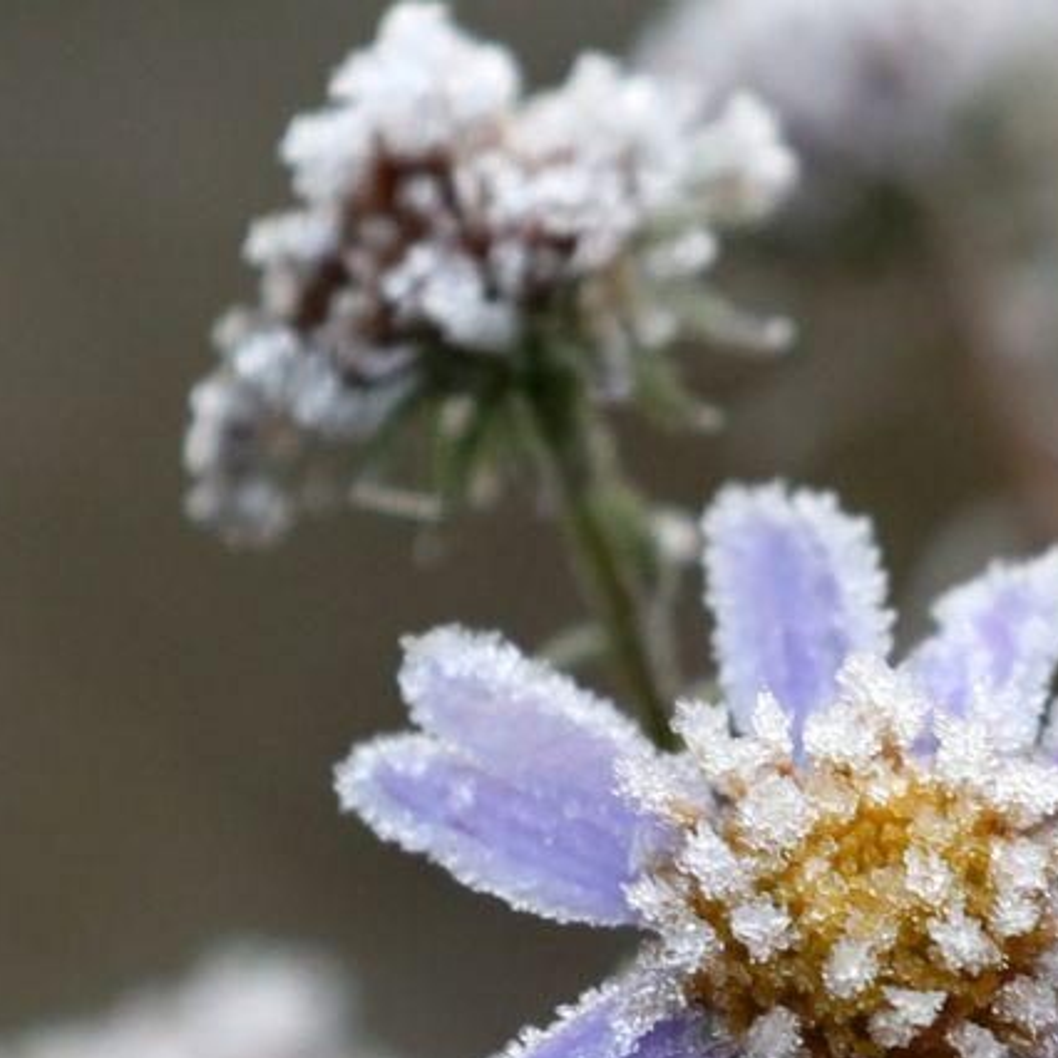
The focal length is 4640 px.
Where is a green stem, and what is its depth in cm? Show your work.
Location: (599, 535)
Opposite edges: (550, 366), (664, 741)
Size in pixels = sqrt((664 - 550)**2 + (741 - 366)**2) = 392 px
Actual size ~ 1.2 cm
Distance = focal length * actual size / size in pixels = 4640 * 1.2 / 392 = 14.2 cm
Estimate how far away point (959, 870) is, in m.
0.131
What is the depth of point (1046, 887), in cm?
13.1
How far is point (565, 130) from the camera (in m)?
0.139
